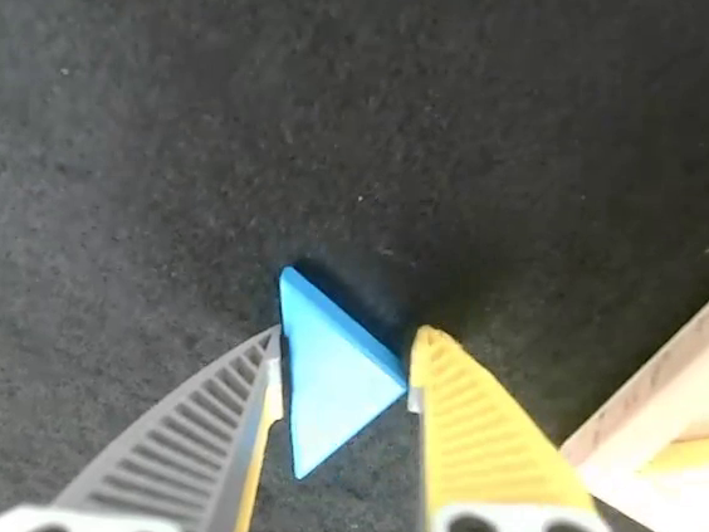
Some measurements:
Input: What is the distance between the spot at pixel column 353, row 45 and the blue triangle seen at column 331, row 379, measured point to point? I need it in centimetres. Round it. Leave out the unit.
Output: 6
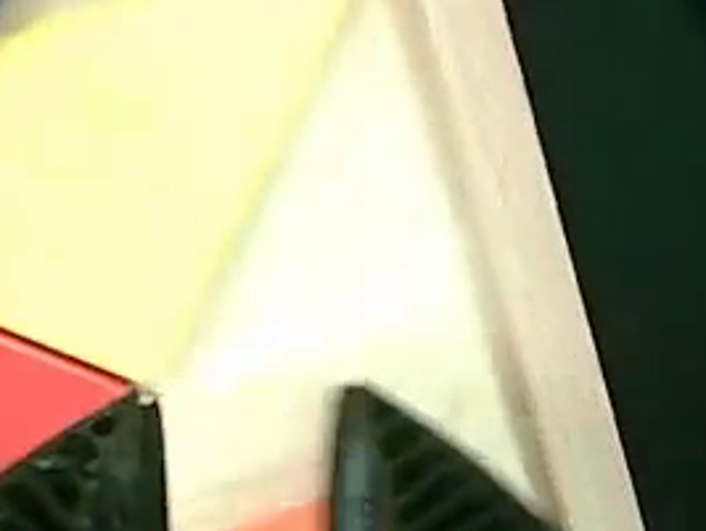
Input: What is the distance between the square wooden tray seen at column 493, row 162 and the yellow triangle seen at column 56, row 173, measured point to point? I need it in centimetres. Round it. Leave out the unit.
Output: 6
